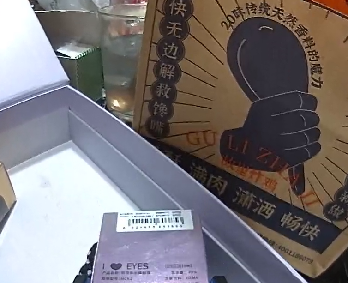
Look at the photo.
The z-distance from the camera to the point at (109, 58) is 27.3 cm.
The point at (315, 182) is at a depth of 13.5 cm.
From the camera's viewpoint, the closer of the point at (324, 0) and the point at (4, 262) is the point at (324, 0).
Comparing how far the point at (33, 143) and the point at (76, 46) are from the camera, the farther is the point at (76, 46).
